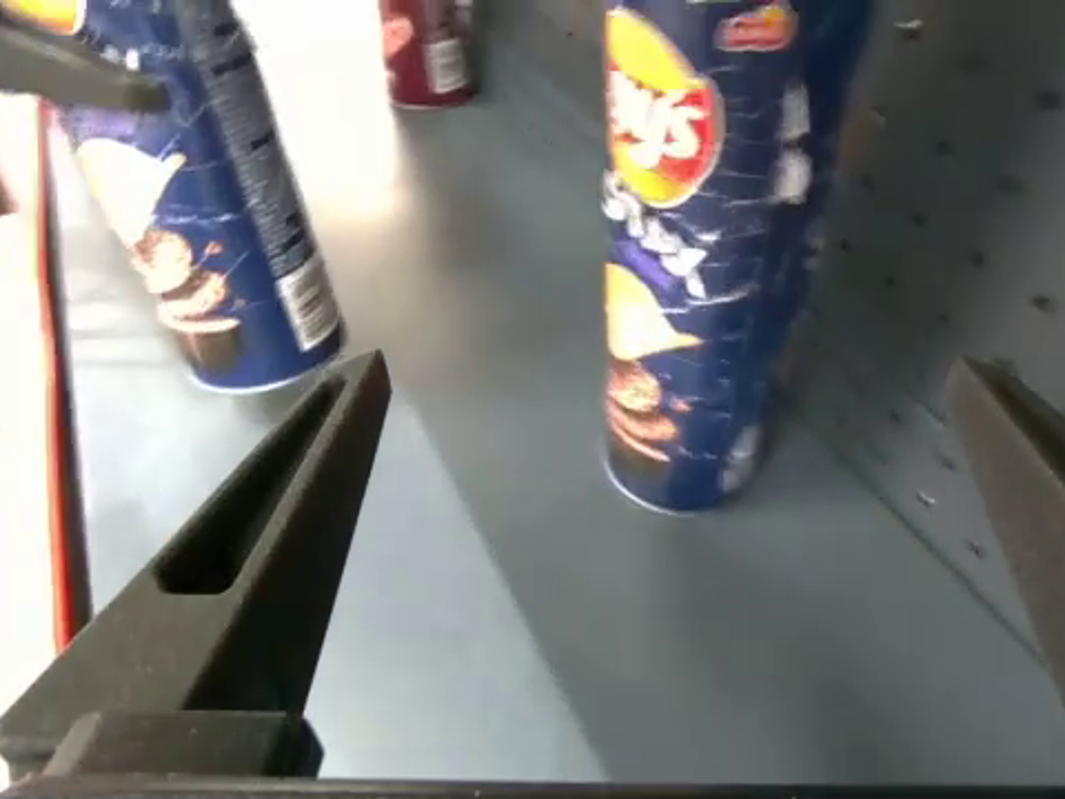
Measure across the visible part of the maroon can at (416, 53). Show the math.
True size ≈ 5.5 cm
Opposite edges: (387, 55), (467, 51)
Size in the image = √((467 - 387)² + (55 - 51)²) = 80 px
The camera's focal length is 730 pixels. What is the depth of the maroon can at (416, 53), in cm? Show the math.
Depth = focal length · true size / size in the image = 730 · 5.5 / 80 = 50.2 cm
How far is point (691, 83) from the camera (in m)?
0.172
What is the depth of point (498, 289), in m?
0.405
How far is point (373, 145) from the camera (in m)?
0.505
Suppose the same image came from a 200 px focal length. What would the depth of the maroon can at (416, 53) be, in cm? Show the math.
Depth = focal length · true size / size in the image = 200 · 5.5 / 80 = 13.8 cm
